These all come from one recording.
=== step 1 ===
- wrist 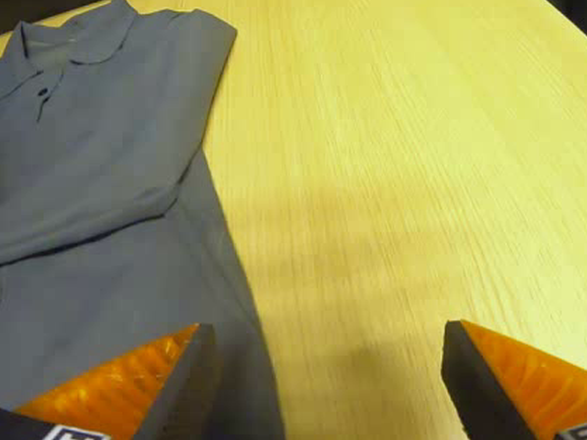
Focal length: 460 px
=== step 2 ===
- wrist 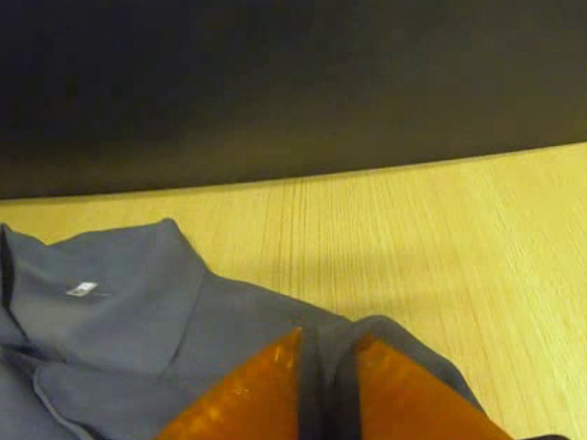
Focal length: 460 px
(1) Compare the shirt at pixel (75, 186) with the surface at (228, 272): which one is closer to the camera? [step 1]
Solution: The surface at (228, 272) is nearer the lens.
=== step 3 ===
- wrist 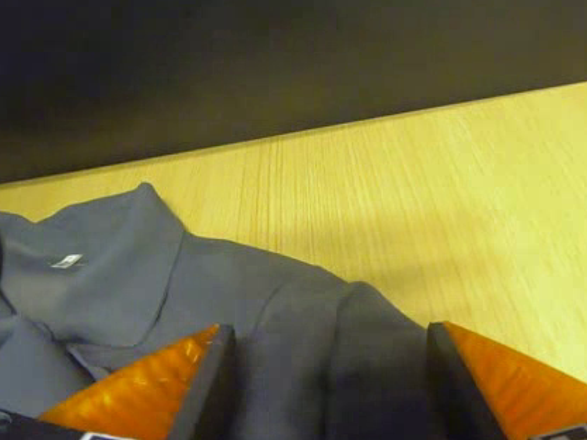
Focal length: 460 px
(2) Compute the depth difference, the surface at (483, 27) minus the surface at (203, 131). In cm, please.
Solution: Close to -8.1 cm.
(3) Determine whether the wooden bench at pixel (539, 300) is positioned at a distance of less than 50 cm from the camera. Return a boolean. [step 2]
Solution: true
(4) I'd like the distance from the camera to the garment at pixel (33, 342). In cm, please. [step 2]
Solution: Close to 25.8 cm.
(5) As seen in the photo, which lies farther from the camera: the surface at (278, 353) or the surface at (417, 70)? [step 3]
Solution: The surface at (417, 70), by depth.
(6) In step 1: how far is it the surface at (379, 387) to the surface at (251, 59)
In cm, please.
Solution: Best guess: 33.3 cm.
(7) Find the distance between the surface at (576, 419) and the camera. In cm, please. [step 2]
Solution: Depth: 16.6 cm.
